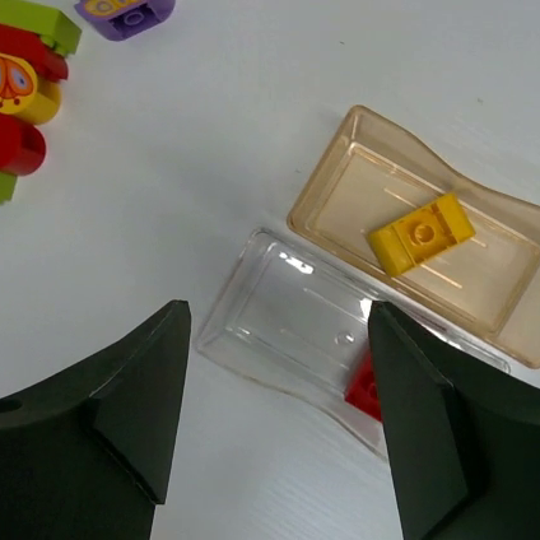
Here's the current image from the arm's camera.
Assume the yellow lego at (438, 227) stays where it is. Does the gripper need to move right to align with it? Yes.
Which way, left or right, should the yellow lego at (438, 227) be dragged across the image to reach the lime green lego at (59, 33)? Left.
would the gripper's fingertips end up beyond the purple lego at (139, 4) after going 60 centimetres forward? Yes.
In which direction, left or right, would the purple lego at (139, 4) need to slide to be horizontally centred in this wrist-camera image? Right.
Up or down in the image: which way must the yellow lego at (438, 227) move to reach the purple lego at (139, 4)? Up.
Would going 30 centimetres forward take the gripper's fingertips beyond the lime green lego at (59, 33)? Yes.
